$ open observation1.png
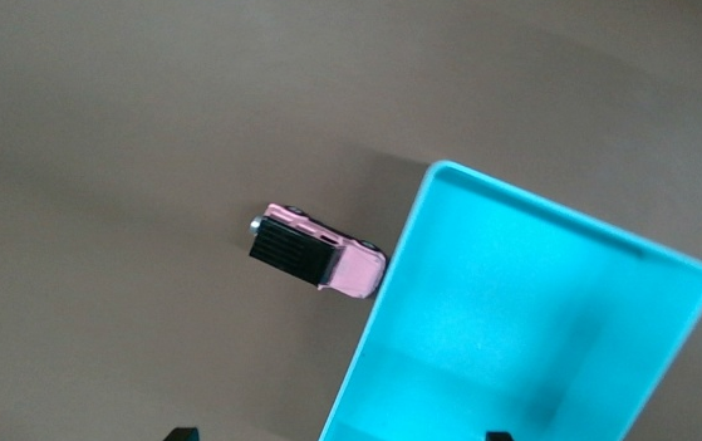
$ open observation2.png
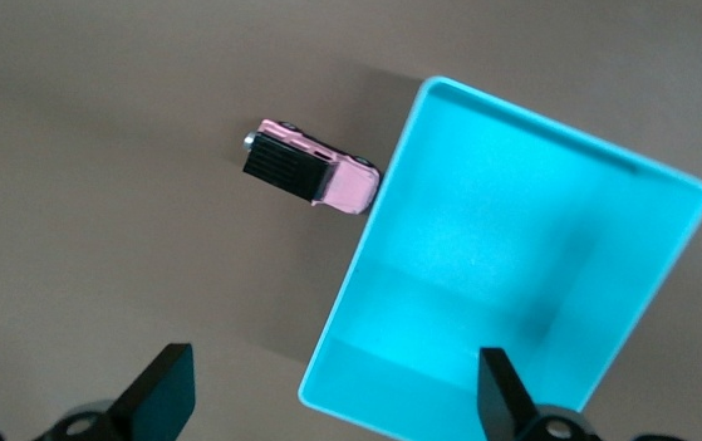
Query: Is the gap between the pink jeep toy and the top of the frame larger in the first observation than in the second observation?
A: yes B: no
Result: A
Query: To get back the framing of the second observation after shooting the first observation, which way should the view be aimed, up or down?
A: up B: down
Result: B
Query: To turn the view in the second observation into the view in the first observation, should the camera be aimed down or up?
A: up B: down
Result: A
